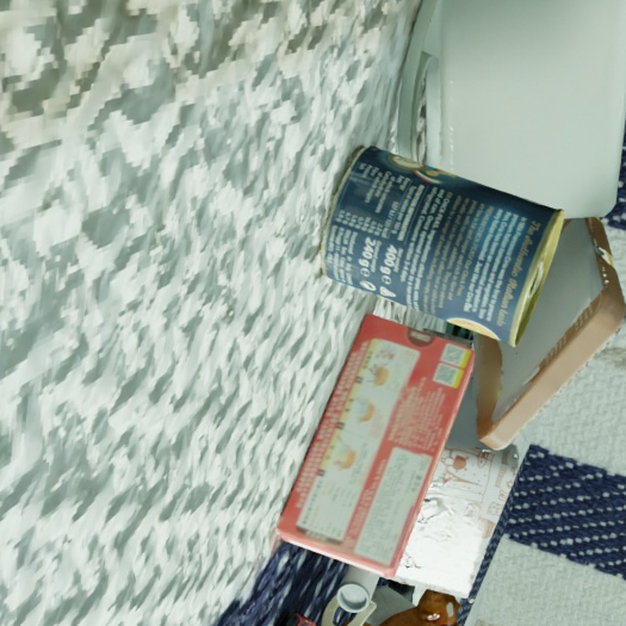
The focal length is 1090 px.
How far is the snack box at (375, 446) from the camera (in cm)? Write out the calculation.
Edge pixels: (420, 329), (333, 558)
True size ≈ 15.2 cm
Size in pixels = √((420 − 333)² + (558 − 329)²) = 245 px
Depth = focal length × true size / size in pixels = 1090 × 15.2 / 245 = 67.6 cm
